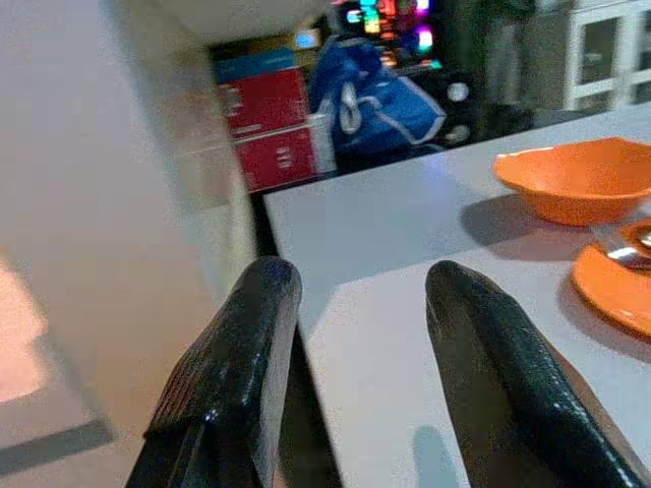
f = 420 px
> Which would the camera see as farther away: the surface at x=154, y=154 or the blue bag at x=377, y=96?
blue bag at x=377, y=96
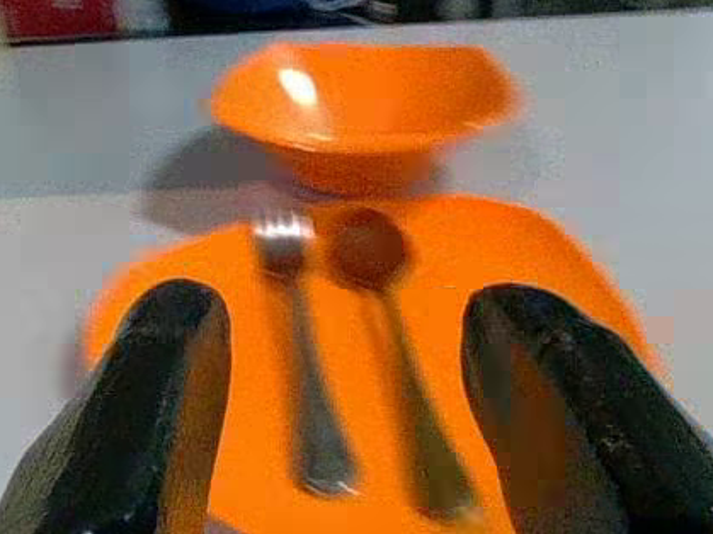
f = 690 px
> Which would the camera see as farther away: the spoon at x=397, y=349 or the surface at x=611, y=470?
spoon at x=397, y=349
